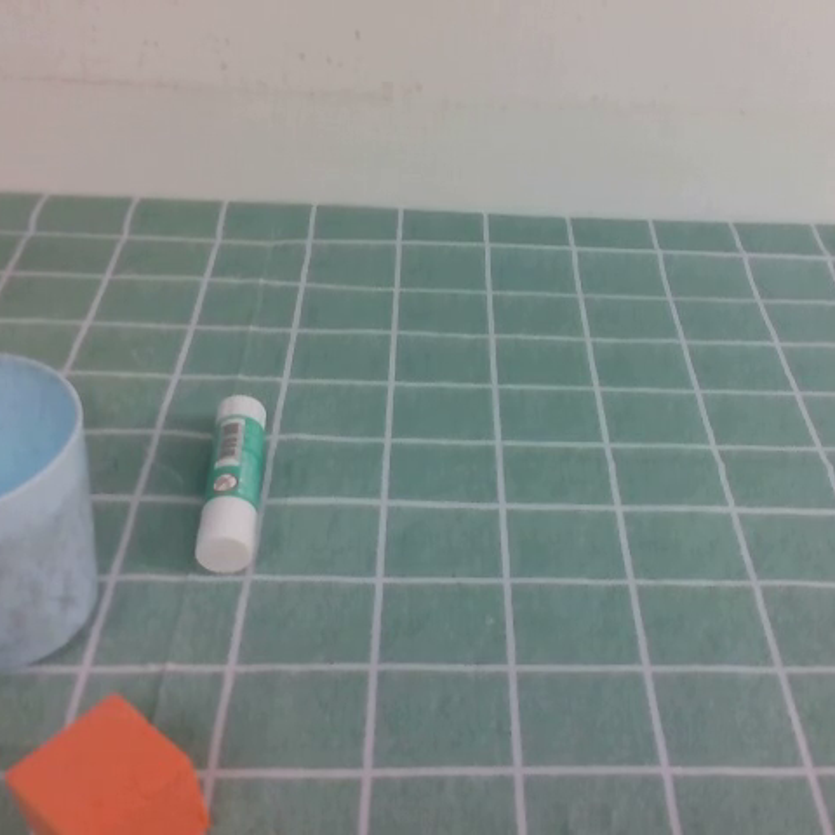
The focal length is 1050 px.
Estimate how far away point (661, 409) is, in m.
0.487
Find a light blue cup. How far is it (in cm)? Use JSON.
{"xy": [16, 524], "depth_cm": 30.6}
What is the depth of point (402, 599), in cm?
38.9
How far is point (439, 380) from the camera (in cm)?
49.0
